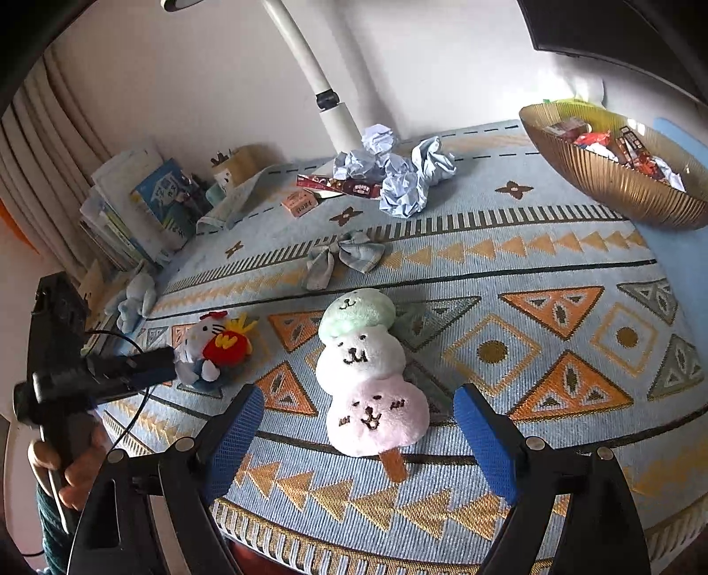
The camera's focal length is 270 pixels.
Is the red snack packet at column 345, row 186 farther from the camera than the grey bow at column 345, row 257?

Yes.

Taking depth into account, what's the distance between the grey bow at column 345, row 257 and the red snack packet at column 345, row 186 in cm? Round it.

12

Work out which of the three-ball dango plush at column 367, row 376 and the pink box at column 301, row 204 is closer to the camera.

three-ball dango plush

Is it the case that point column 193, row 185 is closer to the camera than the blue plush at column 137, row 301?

No.

